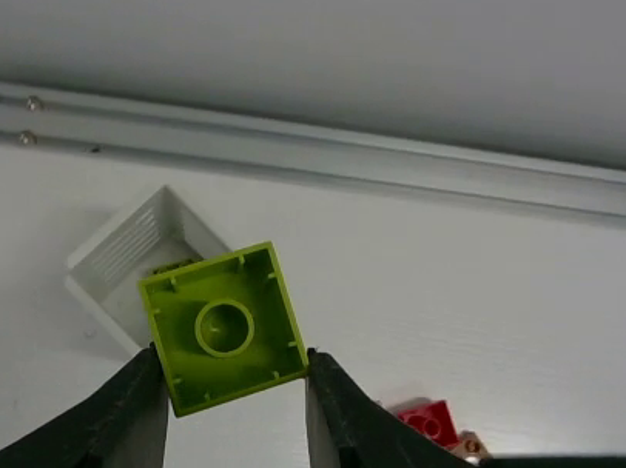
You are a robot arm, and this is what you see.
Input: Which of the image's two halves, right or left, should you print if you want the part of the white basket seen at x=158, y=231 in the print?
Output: left
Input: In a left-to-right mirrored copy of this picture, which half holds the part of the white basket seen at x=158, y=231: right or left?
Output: right
